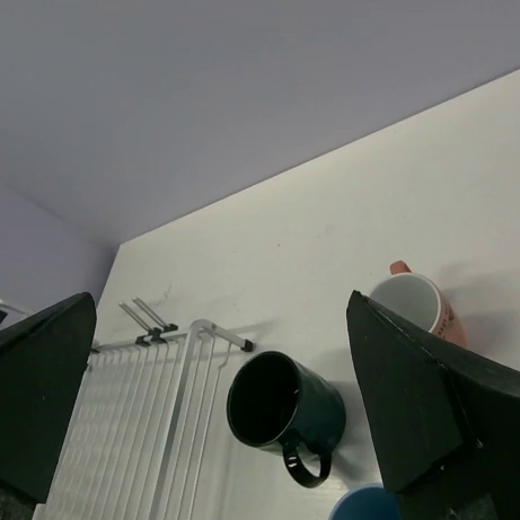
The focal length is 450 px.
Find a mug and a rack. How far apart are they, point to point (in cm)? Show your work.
Mug: pixel (282, 407), depth ≈ 47.5 cm
Rack: pixel (141, 439), depth ≈ 62.7 cm
Offset across the image ≈ 20.9 cm
Depth offset = 62.7 - 47.5 = 15.2 cm
Total distance = √(offset across the image² + depth offset²) = √(20.9² + 15.2²) = 25.8 cm
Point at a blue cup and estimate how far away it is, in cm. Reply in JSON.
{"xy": [367, 503], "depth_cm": 29.3}
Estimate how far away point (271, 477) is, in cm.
45.6
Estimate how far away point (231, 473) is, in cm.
49.3
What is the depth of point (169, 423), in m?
0.535
